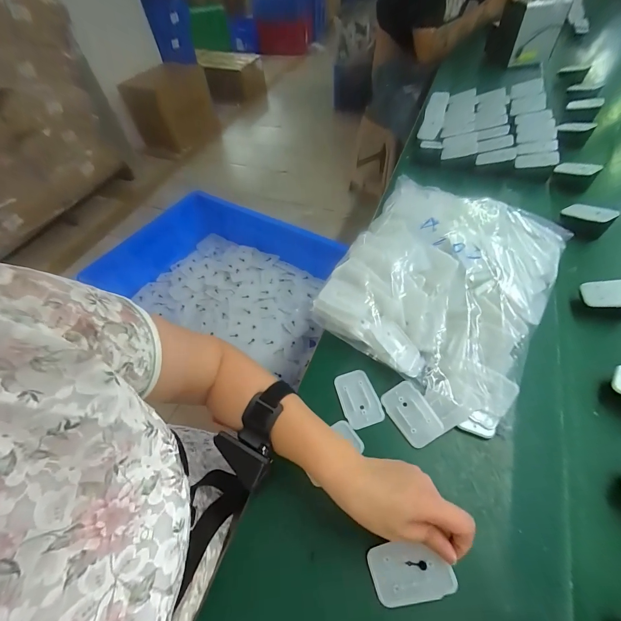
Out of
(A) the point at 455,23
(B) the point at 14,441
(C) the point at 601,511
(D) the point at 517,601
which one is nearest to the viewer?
(B) the point at 14,441

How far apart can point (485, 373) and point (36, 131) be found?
5.903ft

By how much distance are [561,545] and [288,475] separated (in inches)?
10.38

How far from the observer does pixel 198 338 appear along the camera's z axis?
0.318 m

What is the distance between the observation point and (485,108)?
2.171 feet

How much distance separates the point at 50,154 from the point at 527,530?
1.936 metres

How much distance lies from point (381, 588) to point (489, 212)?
0.456 m

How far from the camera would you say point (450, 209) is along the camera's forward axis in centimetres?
43.1

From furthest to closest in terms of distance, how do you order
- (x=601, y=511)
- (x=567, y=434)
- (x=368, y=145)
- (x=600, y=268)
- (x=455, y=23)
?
(x=368, y=145) → (x=455, y=23) → (x=600, y=268) → (x=567, y=434) → (x=601, y=511)

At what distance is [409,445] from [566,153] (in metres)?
0.691

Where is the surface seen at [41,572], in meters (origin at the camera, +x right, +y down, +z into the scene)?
(-0.135, 0.131, 0.151)

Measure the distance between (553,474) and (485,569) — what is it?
0.391 ft

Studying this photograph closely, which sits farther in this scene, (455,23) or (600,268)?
(455,23)

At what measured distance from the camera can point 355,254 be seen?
0.425 m

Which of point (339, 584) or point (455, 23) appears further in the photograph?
point (455, 23)

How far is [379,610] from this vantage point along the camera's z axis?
0.904 ft

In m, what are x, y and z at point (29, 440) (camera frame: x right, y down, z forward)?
(-0.141, 0.065, 0.152)

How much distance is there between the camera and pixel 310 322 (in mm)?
716

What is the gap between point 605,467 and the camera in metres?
0.318

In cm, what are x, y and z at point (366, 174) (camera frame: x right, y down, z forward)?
(29.5, -71.7, 159.9)

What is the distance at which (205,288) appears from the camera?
76.3 centimetres

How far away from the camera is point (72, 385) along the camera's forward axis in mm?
167

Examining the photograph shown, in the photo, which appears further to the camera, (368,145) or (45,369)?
(368,145)
